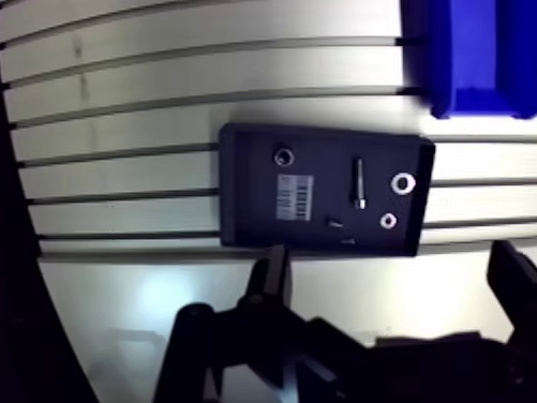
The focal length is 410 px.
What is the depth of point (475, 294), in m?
0.48
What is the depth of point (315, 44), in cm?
38.1
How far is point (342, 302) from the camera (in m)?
0.48
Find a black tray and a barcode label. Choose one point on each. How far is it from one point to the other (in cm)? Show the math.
Black tray: at (244, 161), depth ≈ 41.3 cm
Barcode label: at (295, 196), depth ≈ 42.8 cm
Offset across the image ≈ 6.2 cm
Depth offset = 42.8 - 41.3 = 1.5 cm
Distance = √(offset across the image² + depth offset²) = √(6.2² + 1.5²) = 6.4 cm
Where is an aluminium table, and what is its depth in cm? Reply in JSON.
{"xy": [124, 95], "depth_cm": 38.7}
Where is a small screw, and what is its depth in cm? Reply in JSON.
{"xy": [333, 222], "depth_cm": 43.6}
